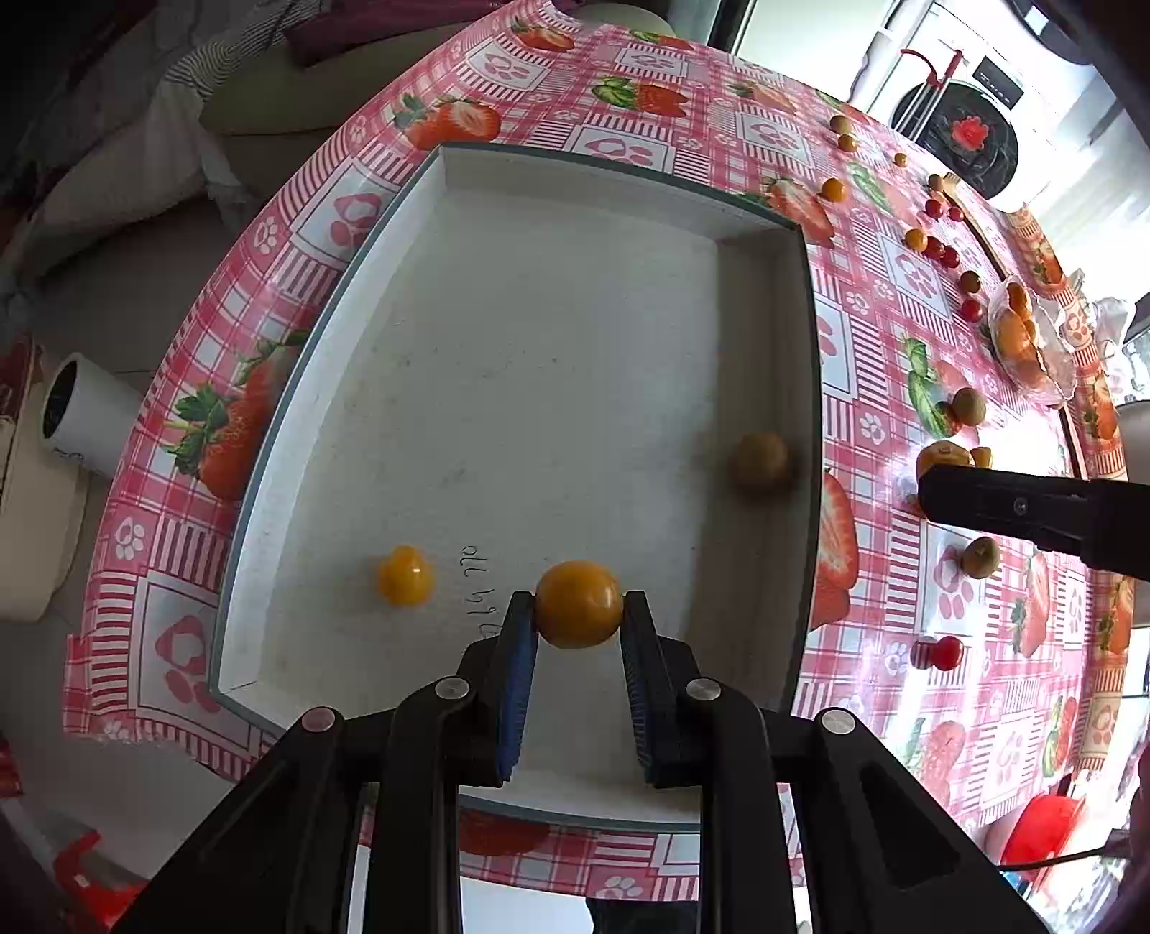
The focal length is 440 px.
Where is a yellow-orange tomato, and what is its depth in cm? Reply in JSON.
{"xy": [579, 604], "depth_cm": 10.9}
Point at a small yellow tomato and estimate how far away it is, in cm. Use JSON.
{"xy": [407, 575], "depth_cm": 14.4}
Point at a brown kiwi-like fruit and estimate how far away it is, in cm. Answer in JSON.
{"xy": [760, 460], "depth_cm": 16.5}
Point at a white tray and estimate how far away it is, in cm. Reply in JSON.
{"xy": [806, 360], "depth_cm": 17.6}
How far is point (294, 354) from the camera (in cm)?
17.5
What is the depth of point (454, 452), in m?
0.174
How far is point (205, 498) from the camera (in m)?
0.146
